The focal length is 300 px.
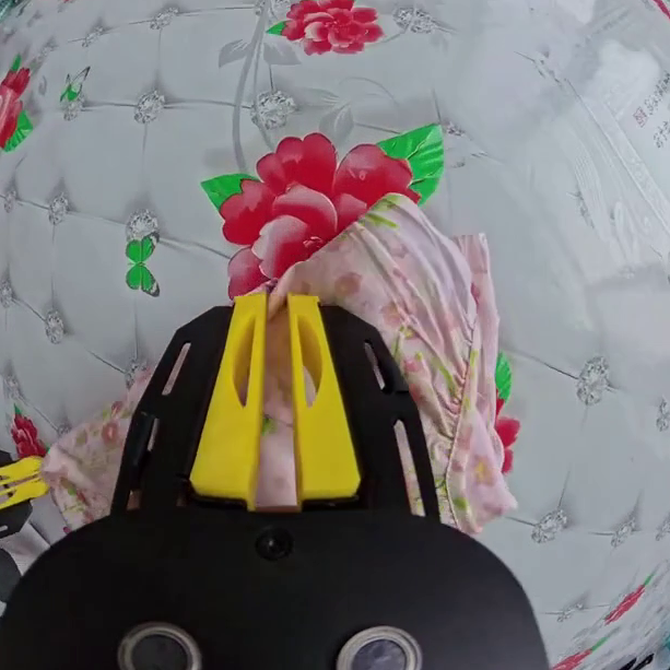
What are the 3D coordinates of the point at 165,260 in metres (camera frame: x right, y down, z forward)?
(-0.117, -0.051, 0.186)

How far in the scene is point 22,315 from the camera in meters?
0.203

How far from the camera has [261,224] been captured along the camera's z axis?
179 mm

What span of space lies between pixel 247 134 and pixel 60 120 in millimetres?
232

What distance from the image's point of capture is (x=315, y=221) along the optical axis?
176 mm

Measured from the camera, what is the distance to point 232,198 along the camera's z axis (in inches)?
7.00

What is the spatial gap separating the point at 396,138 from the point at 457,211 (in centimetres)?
5.8

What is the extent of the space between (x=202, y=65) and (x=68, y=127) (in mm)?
160

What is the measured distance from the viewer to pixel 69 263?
19.2cm

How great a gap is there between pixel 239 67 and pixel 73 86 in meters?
0.208

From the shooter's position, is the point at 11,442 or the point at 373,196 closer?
the point at 373,196

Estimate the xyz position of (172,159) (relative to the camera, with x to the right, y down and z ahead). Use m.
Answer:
(-0.113, -0.128, 0.176)

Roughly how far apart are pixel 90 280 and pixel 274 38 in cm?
24.6

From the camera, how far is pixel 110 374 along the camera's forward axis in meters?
0.199

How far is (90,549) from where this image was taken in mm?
36

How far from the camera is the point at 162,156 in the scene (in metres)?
0.176

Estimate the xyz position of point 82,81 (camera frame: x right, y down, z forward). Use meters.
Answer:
(-0.243, -0.262, 0.167)

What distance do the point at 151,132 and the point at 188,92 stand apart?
44mm

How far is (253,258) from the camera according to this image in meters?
0.182

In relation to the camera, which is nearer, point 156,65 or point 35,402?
point 156,65
